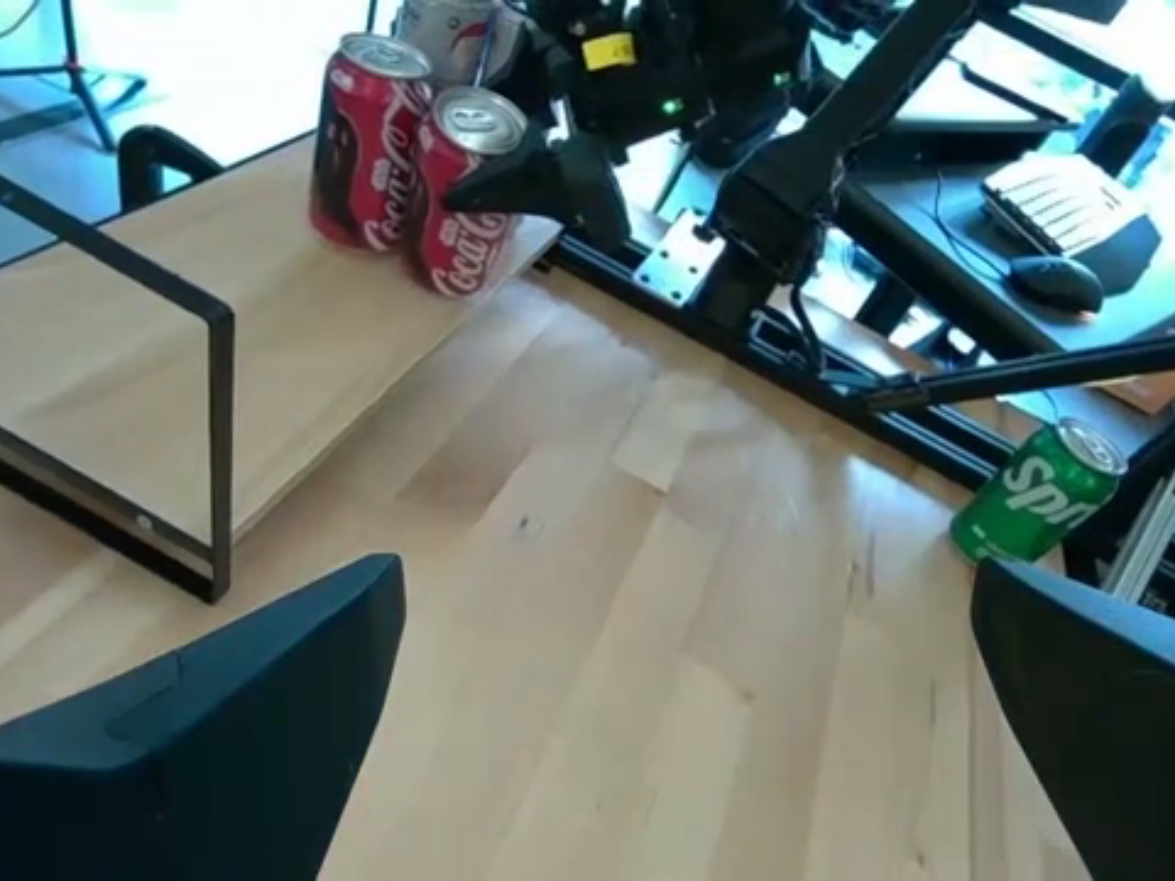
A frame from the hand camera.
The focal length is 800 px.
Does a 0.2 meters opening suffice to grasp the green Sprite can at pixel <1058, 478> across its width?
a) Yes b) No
a

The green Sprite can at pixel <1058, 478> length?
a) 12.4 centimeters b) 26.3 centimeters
a

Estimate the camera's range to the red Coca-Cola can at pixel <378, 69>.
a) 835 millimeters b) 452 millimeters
b

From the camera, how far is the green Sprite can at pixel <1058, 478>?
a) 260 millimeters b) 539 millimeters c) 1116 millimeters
b

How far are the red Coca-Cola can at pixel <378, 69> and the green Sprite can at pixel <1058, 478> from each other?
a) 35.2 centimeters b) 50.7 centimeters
b

